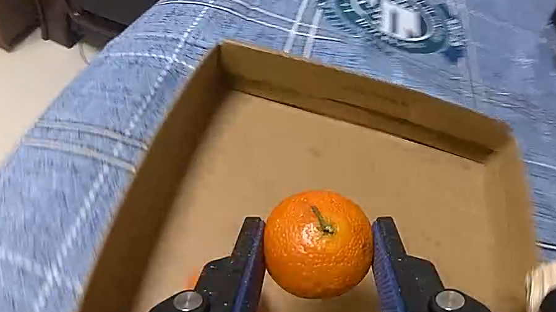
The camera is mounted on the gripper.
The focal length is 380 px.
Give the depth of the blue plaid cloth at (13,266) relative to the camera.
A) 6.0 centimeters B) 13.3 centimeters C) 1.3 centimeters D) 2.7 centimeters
B
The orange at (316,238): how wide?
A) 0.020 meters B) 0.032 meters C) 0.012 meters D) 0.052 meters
B
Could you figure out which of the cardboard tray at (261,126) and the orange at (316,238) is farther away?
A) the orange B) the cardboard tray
B
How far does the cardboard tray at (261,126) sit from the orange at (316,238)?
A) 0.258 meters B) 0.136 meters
B
